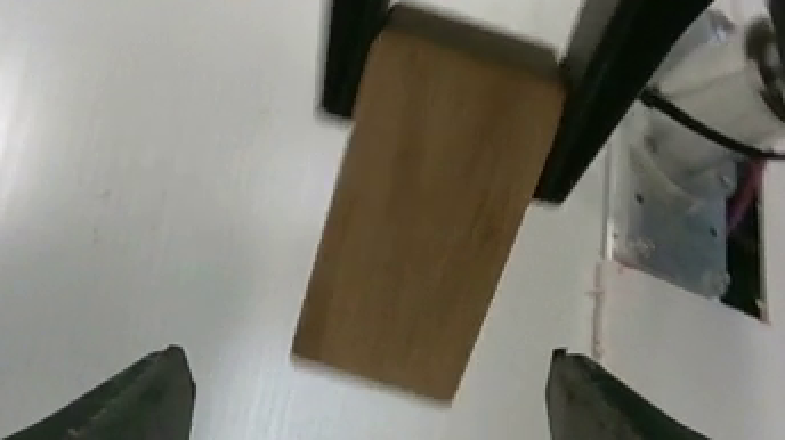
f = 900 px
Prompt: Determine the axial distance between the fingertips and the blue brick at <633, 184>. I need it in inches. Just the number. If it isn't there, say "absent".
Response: absent

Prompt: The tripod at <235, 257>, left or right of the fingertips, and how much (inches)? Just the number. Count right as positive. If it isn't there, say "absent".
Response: absent

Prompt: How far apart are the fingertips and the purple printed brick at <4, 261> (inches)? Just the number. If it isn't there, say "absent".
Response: absent

